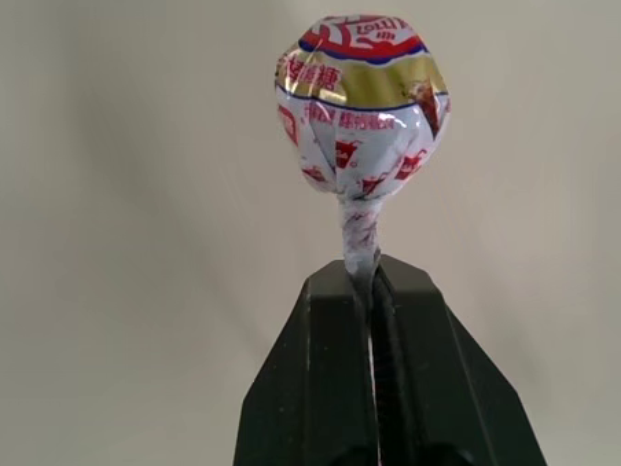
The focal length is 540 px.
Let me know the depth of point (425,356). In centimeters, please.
I'd estimate 6.7 centimeters.
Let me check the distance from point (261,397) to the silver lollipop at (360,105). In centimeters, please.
It's about 4.3 centimeters.
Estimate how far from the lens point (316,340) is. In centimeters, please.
Estimated at 7.1 centimeters.
